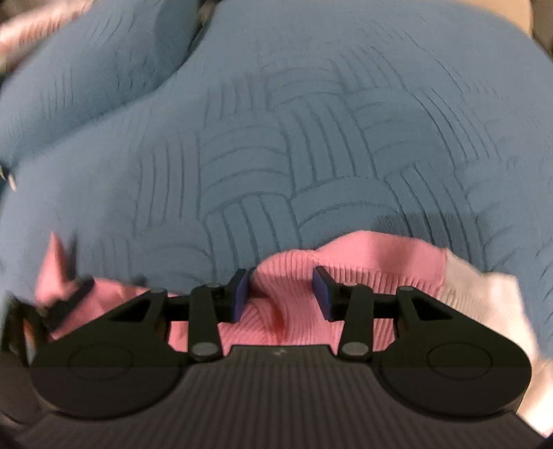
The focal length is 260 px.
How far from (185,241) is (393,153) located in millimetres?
214

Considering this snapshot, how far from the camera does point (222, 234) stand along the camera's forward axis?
0.216m

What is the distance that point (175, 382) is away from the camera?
4.7 cm

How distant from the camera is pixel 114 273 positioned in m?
0.211

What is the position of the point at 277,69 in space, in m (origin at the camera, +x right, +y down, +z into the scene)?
(-0.004, -0.199, 0.266)

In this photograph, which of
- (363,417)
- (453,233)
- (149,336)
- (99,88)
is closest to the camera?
(363,417)

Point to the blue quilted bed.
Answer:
[276, 138]

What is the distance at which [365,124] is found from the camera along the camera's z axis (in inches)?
9.40

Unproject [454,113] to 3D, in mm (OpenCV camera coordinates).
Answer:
(217, -151, 242)

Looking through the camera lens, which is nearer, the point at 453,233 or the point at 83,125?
the point at 453,233

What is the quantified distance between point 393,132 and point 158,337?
267 millimetres

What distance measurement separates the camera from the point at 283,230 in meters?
0.214

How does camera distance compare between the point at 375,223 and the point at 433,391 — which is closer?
the point at 433,391

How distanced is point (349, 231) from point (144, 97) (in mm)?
318

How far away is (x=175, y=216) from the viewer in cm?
22.0

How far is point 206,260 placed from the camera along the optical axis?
21.1 cm

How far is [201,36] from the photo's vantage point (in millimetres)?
317

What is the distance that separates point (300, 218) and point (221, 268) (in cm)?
7.9
